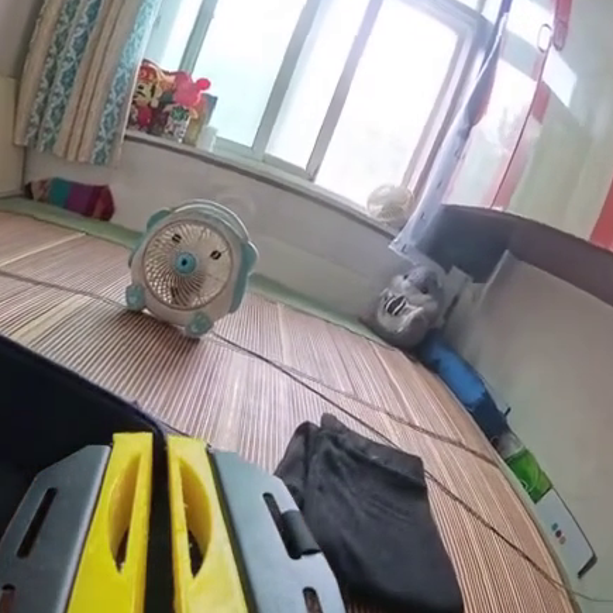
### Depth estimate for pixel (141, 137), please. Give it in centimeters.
197.3 cm

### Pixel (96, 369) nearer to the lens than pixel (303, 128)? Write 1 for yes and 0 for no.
1

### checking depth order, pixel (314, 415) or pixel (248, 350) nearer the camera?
pixel (314, 415)

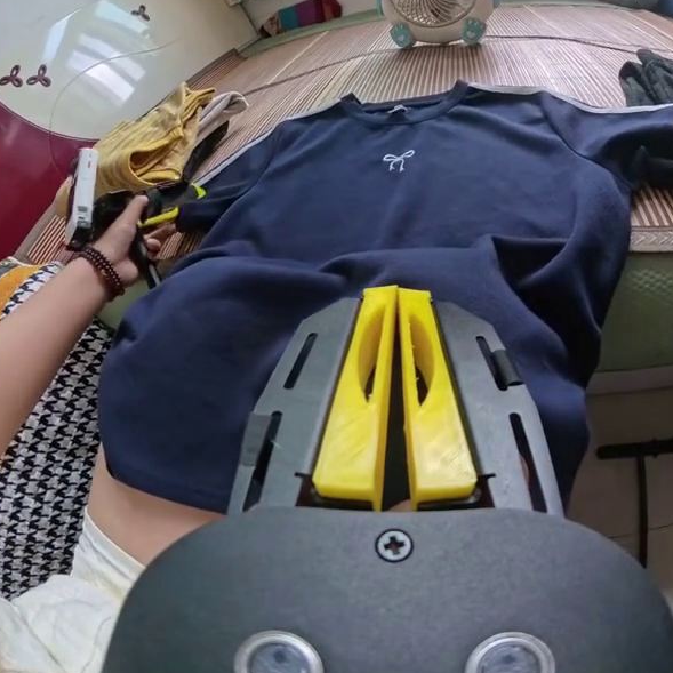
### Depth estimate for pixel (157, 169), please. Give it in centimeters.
53.3 cm

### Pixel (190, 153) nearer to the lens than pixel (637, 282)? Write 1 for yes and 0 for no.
0

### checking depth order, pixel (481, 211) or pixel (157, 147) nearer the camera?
pixel (481, 211)

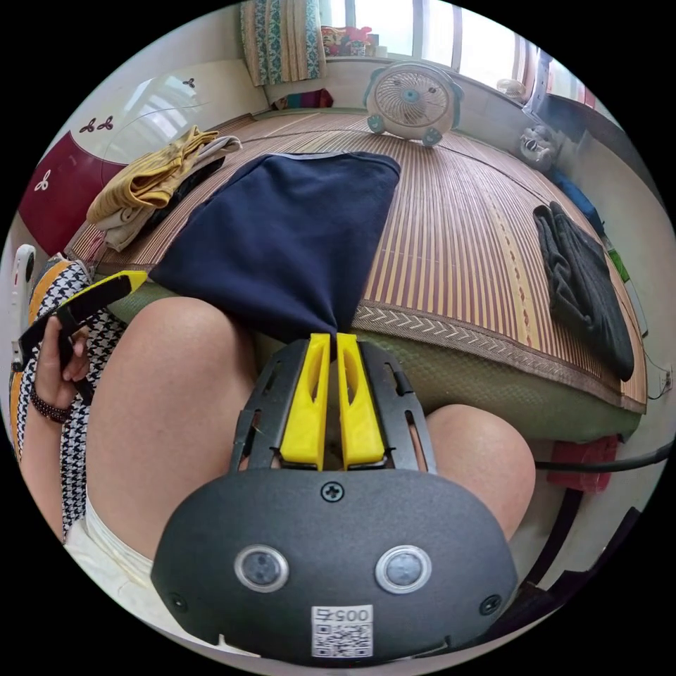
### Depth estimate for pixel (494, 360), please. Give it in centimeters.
18.6 cm

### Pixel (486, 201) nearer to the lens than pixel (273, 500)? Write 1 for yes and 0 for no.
0

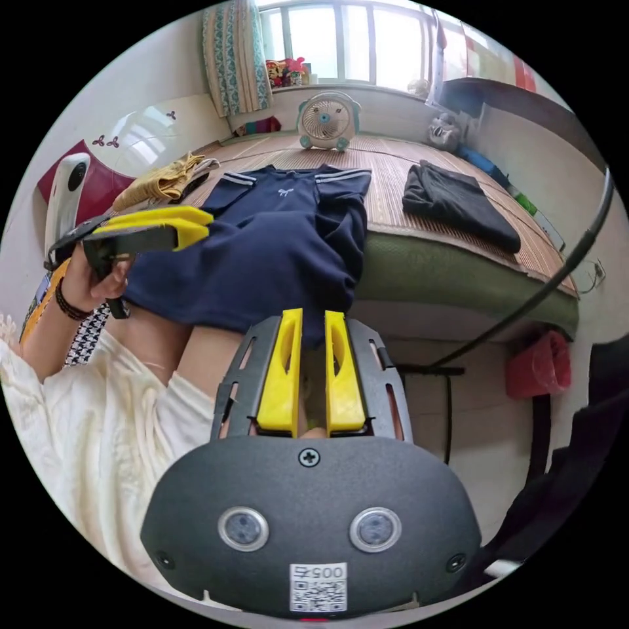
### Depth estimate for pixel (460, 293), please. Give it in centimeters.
37.1 cm

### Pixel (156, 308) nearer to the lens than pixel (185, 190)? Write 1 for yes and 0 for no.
1

